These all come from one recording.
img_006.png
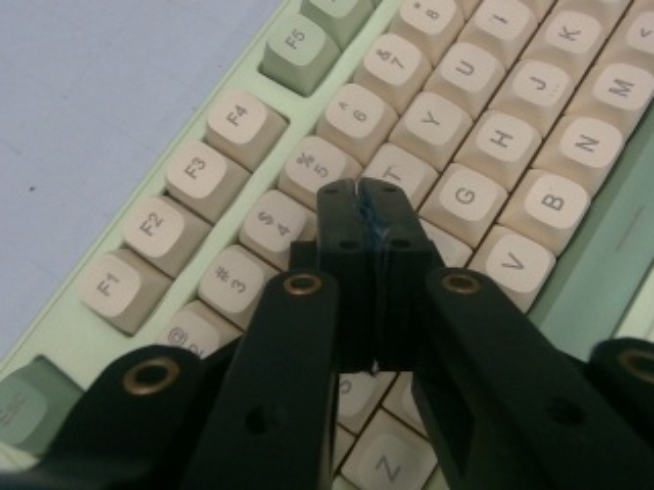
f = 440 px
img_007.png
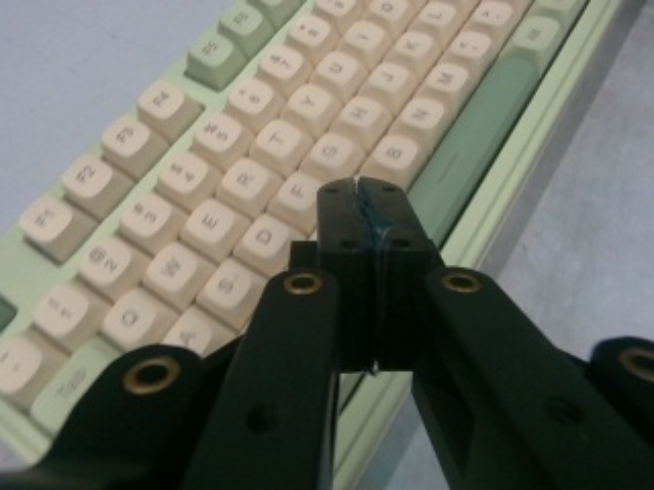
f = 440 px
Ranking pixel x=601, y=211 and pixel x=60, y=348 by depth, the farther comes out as pixel x=601, y=211.
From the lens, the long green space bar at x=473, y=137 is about 6 inches away.
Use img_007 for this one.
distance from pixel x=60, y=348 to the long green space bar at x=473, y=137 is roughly 6 inches
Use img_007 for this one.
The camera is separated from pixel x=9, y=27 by 10 inches.
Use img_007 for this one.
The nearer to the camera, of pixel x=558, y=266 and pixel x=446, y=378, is pixel x=446, y=378.
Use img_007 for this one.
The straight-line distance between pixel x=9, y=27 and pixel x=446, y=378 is 12 inches.
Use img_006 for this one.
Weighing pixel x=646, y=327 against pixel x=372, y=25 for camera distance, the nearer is pixel x=646, y=327.
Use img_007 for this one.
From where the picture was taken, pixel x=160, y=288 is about 5 inches away.
